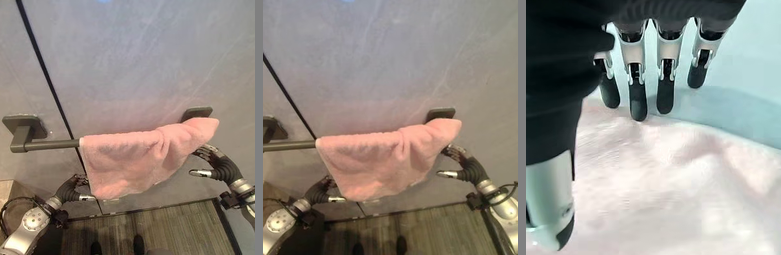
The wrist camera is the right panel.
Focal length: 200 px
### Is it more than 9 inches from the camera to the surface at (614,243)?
no

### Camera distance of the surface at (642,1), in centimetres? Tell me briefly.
Measured from the camera, the surface at (642,1) is 7.1 centimetres away.

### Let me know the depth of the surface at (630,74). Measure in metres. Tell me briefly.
The range from the camera to the surface at (630,74) is 0.150 metres.

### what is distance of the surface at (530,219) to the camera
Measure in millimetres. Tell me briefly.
From where the picture was taken, the surface at (530,219) is about 69 millimetres away.

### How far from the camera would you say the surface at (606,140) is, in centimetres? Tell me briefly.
The estimated depth of the surface at (606,140) from the camera is 17.4 centimetres.

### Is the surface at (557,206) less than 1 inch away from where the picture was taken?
no

